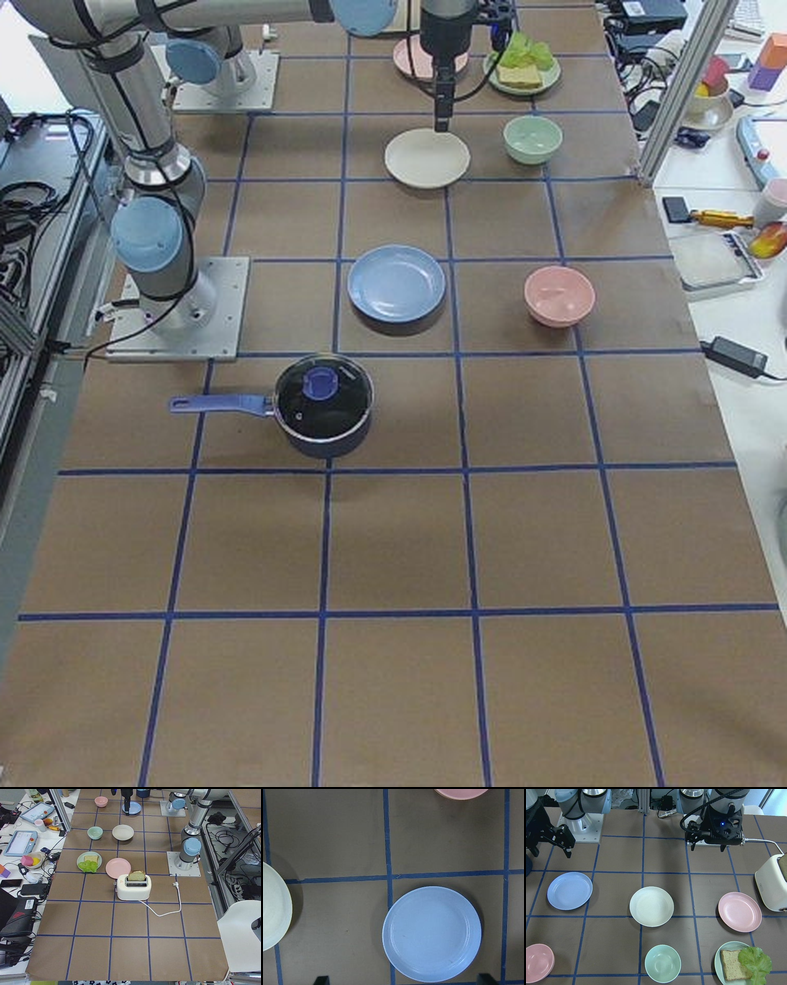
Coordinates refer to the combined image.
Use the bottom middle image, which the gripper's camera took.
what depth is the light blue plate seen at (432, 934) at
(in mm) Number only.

500

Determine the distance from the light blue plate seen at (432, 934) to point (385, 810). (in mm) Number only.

267

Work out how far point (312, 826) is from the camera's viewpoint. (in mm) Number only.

473

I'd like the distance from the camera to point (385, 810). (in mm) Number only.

475

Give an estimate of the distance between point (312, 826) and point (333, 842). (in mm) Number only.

51

